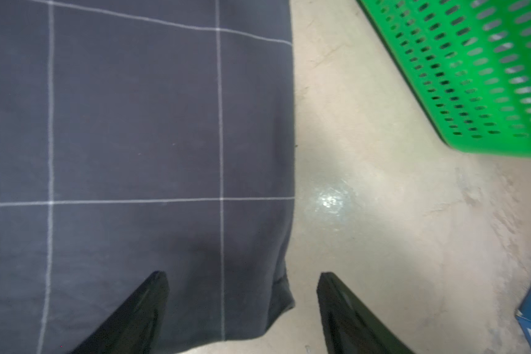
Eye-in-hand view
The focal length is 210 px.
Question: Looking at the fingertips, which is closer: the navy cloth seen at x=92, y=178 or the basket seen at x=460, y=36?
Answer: navy cloth

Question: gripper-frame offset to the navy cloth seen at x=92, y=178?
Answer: 0.079 m left; 0.036 m up; 0.030 m forward

